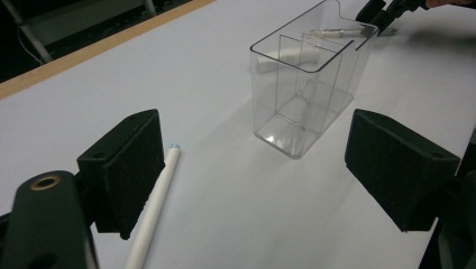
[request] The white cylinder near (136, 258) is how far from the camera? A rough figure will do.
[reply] 0.19 metres
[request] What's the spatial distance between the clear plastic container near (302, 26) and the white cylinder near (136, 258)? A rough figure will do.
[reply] 0.25 metres
